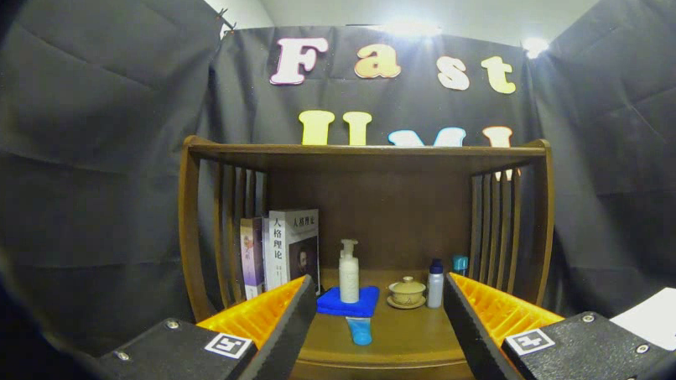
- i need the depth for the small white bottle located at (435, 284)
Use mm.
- 539 millimetres.
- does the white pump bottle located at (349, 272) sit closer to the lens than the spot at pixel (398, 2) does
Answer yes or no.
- Yes.
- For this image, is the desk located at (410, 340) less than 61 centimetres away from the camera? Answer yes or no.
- Yes.
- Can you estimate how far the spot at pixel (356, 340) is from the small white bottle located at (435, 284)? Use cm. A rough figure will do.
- 23 centimetres.
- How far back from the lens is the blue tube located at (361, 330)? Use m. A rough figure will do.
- 0.44 metres.
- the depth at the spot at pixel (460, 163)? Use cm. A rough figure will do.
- 43 centimetres.
